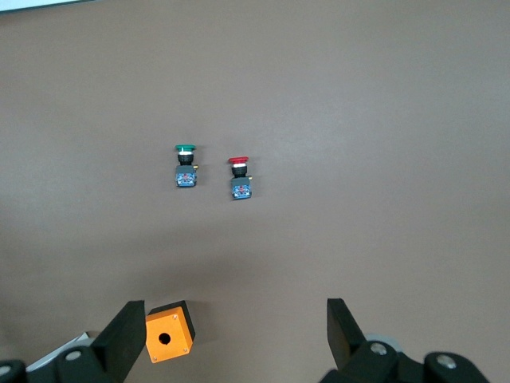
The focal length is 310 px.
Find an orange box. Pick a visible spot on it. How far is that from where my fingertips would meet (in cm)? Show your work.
Where the fingertips would meet: pixel (236, 305), depth ≈ 16.4 cm
Orange box: pixel (170, 331), depth ≈ 55.8 cm
Forward = object depth − fingertip depth = 55.8 − 16.4 = 39.4 cm
Right of the fingertips ≈ -14.6 cm
Down from the fingertips ≈ 19.2 cm
Distance = √(forward² + right² + down²) = √(39.4² + (-14.6)² + 19.2²) = 46.2 cm
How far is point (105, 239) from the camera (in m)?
0.611
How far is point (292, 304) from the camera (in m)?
0.620
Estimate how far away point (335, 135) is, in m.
0.598
